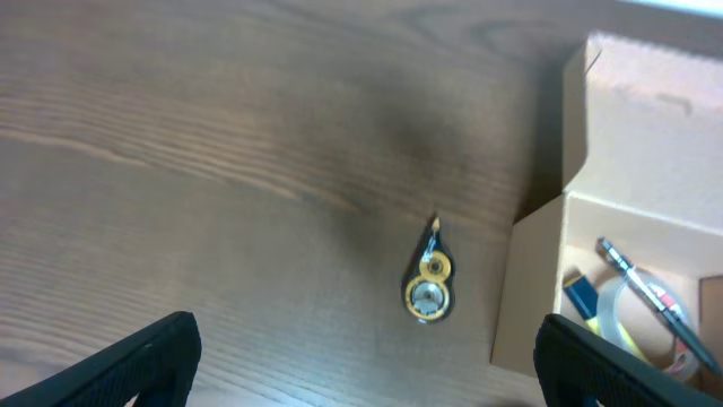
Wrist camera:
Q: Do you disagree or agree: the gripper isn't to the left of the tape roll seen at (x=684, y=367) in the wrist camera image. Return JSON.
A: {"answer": "disagree"}
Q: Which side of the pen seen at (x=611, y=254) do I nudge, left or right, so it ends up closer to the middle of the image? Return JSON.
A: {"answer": "right"}
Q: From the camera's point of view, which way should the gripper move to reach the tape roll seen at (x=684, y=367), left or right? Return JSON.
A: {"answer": "right"}
